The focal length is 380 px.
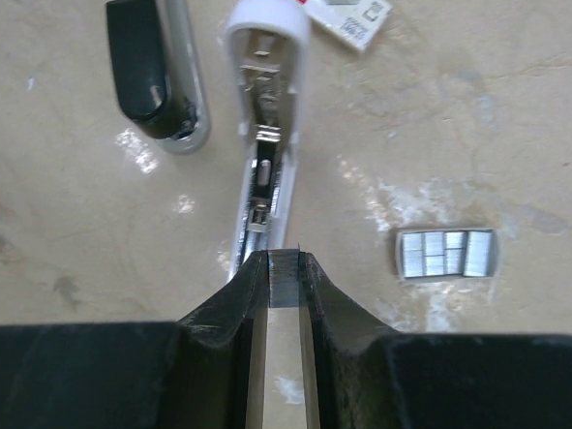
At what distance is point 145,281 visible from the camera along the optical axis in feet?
0.799

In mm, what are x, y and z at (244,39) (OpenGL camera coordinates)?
(-14, 58, -126)

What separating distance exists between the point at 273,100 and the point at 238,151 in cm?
8.2

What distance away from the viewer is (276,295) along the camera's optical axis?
0.152m

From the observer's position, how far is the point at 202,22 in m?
0.232

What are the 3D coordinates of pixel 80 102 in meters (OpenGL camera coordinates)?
(-0.129, 0.071, -0.239)

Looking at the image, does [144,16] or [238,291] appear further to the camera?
[144,16]

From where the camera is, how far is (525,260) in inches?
9.07

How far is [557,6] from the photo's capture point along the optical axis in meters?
0.221

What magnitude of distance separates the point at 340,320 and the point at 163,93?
0.141 m

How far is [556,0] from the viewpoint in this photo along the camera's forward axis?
8.71 inches

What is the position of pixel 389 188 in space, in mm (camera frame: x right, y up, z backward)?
(63, 16, -232)

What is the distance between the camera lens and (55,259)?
0.806 feet

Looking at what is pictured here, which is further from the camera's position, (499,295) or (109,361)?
(499,295)

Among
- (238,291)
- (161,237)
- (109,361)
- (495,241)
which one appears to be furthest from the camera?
(161,237)

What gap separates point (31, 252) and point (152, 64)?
15.6 centimetres

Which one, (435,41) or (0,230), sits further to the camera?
(0,230)

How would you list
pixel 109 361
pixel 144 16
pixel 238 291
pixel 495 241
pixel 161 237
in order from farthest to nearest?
pixel 161 237 > pixel 495 241 > pixel 144 16 > pixel 238 291 > pixel 109 361

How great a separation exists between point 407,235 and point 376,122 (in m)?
0.071

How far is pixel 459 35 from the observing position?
0.225m

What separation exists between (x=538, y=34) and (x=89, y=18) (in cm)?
27.3

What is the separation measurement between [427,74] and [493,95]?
0.136 ft

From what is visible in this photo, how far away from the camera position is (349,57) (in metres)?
0.229
